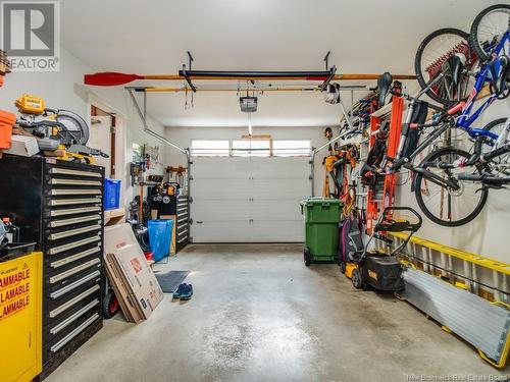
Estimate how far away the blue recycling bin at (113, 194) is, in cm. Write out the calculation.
Edge pixels: (111, 178), (111, 209)
Actual span ≈ 33.1 cm
Span in pixels = 209 - 178 = 31 px
Focal length ≈ 260 px
Distance from the camera = focal length × actual span / span in pixels = 260 × 33.1 / 31 = 277.6 cm
